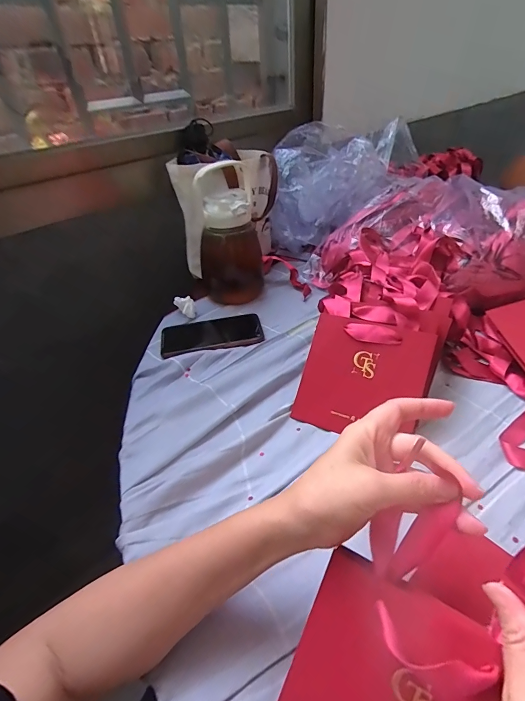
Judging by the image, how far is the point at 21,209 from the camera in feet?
2.079

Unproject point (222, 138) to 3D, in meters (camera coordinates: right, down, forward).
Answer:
(-0.078, -0.416, 0.698)

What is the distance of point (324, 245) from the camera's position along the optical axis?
26.53 inches

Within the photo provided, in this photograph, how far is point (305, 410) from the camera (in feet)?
1.443

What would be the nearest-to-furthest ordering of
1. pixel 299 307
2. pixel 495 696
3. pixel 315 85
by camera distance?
pixel 495 696, pixel 299 307, pixel 315 85

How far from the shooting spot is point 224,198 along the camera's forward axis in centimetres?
57.4

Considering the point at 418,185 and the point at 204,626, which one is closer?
the point at 204,626

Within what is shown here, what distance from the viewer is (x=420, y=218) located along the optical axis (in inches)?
23.81

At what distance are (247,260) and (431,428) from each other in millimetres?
409

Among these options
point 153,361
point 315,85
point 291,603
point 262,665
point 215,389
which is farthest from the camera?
point 315,85

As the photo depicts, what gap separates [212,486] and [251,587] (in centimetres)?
10.6

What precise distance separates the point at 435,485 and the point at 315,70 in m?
0.928

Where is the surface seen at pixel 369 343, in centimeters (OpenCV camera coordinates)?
(12.8, -0.9, 42.6)

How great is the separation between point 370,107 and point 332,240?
0.568 metres

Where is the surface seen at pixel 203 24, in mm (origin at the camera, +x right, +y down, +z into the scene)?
(-181, -1004, 1095)

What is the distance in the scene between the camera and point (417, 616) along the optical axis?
0.222m

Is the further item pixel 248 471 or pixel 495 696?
pixel 248 471

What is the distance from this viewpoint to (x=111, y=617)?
250mm

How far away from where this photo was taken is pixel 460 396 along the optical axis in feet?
1.509

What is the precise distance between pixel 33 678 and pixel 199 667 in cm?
11.1

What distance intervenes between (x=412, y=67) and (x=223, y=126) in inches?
24.93

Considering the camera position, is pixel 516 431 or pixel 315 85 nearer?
pixel 516 431

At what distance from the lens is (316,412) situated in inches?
17.05
